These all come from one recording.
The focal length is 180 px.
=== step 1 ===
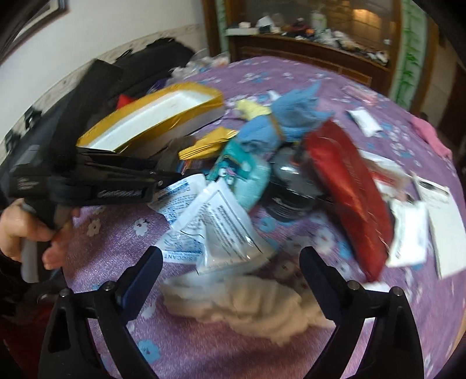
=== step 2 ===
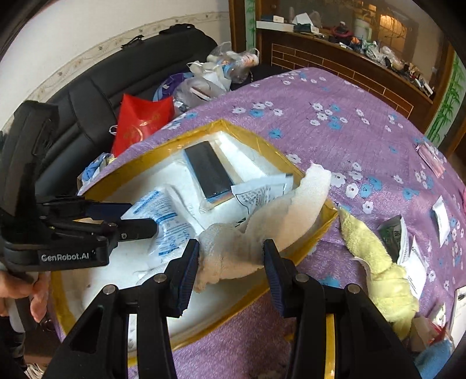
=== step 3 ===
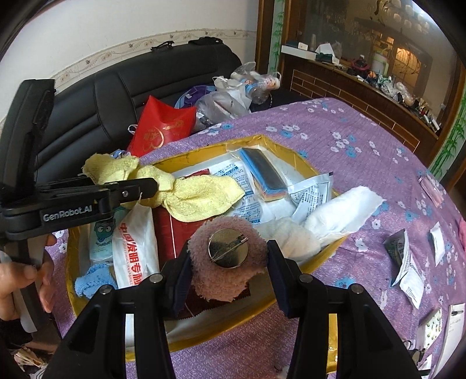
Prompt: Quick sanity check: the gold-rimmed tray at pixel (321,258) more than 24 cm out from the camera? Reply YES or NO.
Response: NO

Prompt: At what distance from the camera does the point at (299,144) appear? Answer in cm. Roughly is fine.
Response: 30 cm

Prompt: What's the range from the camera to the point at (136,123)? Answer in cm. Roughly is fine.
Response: 80 cm

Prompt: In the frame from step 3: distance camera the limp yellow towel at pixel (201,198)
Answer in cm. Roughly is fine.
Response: 18 cm

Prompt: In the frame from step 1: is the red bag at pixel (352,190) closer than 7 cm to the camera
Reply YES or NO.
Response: NO

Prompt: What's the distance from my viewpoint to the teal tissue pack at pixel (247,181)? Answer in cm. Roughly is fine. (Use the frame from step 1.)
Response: 14 cm

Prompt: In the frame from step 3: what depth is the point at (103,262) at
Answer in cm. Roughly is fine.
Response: 15 cm

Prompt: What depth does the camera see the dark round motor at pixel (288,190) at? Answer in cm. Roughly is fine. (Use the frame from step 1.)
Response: 13 cm

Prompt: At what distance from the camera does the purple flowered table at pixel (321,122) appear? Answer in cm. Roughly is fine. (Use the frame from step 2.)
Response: 27 cm

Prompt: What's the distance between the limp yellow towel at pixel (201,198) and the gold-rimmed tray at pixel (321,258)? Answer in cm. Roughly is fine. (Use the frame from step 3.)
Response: 13 cm

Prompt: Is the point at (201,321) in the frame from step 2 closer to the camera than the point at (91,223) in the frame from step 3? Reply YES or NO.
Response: YES

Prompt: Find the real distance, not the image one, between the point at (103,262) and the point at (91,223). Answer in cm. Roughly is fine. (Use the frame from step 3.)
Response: 5 cm

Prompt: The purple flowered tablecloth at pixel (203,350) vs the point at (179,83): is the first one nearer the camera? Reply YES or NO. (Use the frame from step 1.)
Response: YES

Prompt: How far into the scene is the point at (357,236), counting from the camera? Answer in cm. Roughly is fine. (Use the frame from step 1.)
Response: 12 cm

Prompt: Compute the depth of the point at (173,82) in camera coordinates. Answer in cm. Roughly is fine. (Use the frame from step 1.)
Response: 87 cm

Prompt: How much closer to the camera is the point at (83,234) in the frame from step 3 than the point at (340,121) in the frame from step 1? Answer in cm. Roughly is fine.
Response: 11 cm

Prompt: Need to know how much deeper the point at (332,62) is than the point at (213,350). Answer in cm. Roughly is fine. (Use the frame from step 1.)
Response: 61 cm

